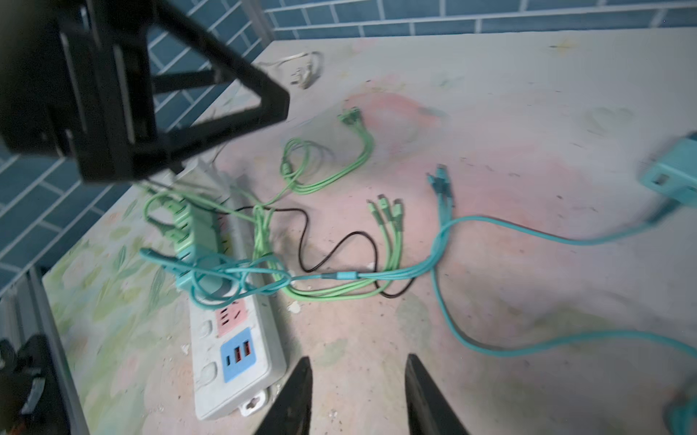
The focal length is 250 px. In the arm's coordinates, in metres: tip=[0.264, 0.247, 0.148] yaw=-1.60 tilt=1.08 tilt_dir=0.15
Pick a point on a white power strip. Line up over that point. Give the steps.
White power strip: pixel (233, 361)
Where the gripper would land: (405, 385)
Error right in the picture: about -0.151 m
Error up in the picture: about 0.019 m
Picture right, in the arm's axes = (cos(yaw), sin(yaw)) = (cos(-1.60), sin(-1.60)) = (-0.029, -1.000)
Picture up, in the arm's axes = (-sin(yaw), cos(yaw)) = (1.000, -0.029)
Move = error right * picture right + error up * picture up = -0.151 * (-0.029, -1.000) + 0.019 * (1.000, -0.029) = (0.023, 0.150) m
Goal = tip + move = (0.264, 0.247) + (0.023, 0.150) = (0.287, 0.397) m
Length of the move = sqrt(0.023^2 + 0.150^2) = 0.152 m
Already lined up (within 0.02 m)? 0.152 >= 0.02, so no
